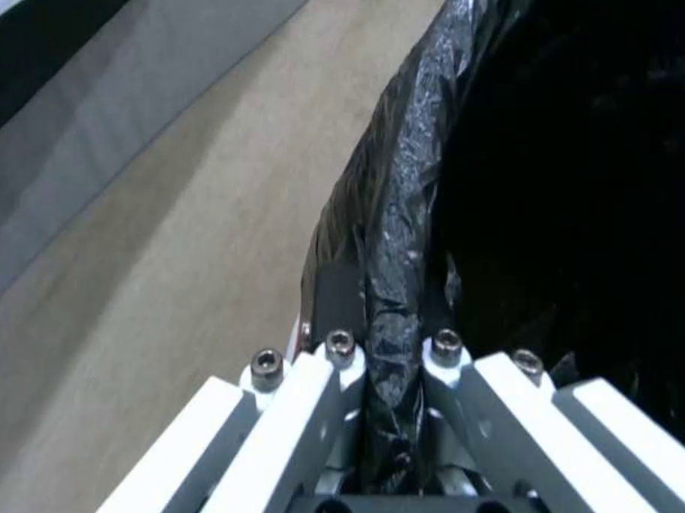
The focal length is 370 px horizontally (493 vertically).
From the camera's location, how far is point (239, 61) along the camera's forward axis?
68.1 centimetres

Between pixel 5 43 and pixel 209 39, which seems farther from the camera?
pixel 209 39

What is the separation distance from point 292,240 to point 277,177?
9.4 centimetres

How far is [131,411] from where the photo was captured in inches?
16.25

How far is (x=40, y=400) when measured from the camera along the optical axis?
40.6 cm

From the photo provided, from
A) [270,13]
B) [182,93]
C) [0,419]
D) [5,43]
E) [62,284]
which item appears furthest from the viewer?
[270,13]

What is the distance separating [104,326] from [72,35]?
0.253 m

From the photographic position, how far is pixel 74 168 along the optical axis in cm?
47.9

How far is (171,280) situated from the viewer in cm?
48.7

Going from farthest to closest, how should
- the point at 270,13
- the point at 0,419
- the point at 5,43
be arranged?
the point at 270,13 → the point at 0,419 → the point at 5,43

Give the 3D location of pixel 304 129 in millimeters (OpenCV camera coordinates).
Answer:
(-64, -164, 626)

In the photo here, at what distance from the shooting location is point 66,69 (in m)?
0.417

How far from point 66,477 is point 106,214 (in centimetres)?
27.0

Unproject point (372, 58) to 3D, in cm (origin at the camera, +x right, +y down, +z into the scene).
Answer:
(6.0, -29.3, 72.2)

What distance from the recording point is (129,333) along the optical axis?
0.453 meters

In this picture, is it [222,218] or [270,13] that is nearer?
[222,218]

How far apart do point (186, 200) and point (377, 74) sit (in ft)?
1.299

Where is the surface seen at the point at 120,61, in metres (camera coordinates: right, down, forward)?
(-0.294, -0.195, 0.475)

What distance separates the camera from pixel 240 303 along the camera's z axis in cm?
48.3

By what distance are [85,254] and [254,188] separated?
0.242 metres

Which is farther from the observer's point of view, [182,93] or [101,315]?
[182,93]

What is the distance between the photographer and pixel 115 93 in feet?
1.597

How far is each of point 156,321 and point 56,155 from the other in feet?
0.656
